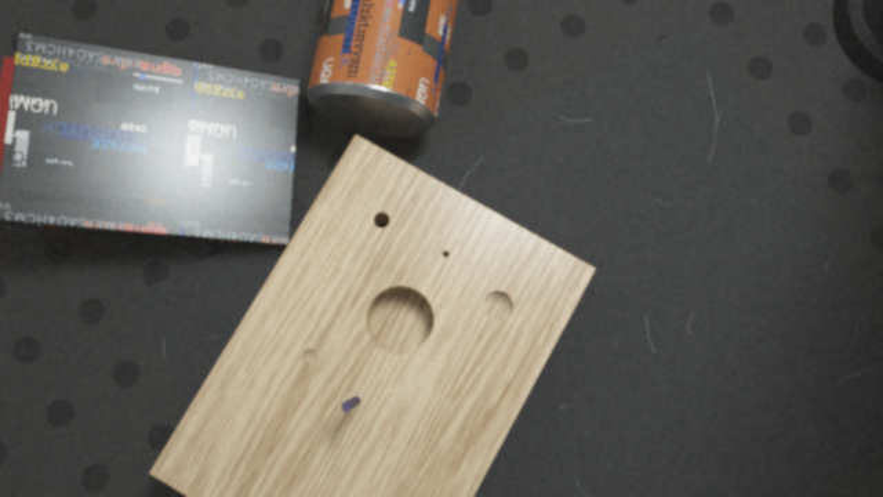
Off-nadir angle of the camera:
9 degrees
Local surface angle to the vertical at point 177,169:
69 degrees
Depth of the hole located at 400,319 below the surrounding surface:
2.2 cm
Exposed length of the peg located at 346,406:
4.5 cm
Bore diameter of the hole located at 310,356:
0.8 cm
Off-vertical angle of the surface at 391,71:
72 degrees
